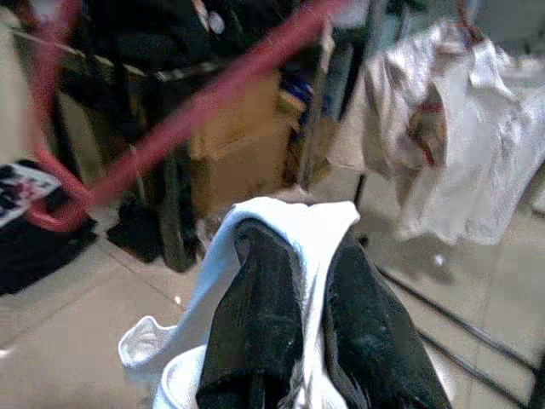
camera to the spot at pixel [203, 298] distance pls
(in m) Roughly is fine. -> The picture puts the spot at pixel [203, 298] at a depth of 0.12 metres.
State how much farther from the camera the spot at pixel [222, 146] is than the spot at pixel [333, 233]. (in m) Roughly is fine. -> The distance from the camera to the spot at pixel [222, 146] minus the distance to the spot at pixel [333, 233] comes out to 1.03 metres.
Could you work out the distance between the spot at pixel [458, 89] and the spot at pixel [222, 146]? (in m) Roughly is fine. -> The distance from the spot at pixel [458, 89] to the spot at pixel [222, 146] is 0.69 metres.
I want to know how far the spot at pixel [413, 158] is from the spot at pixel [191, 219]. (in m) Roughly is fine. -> The spot at pixel [191, 219] lies at a distance from the spot at pixel [413, 158] of about 0.68 metres.
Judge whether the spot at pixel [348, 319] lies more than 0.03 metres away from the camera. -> Yep
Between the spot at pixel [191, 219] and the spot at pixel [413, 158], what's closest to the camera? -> In the comparison between the spot at pixel [191, 219] and the spot at pixel [413, 158], the closer to the camera is the spot at pixel [413, 158].
